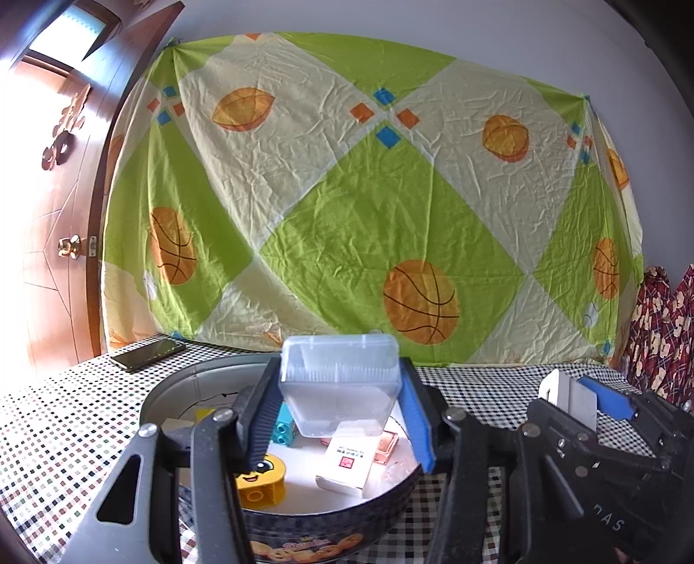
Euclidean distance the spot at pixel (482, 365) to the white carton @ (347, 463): 44.0 centimeters
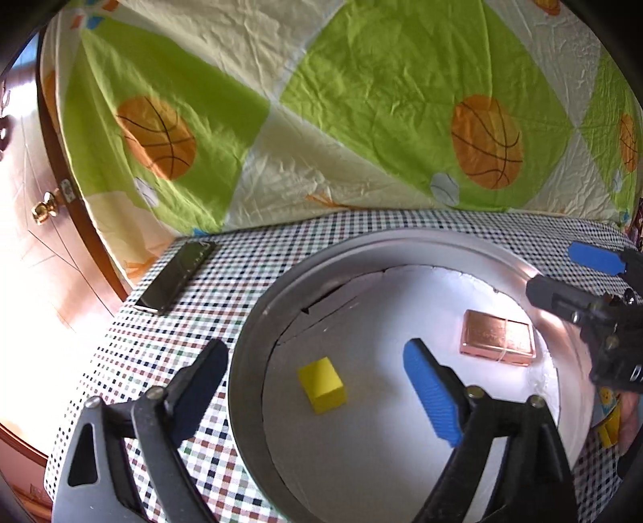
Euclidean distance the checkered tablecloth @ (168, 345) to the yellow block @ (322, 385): 19.2 centimeters
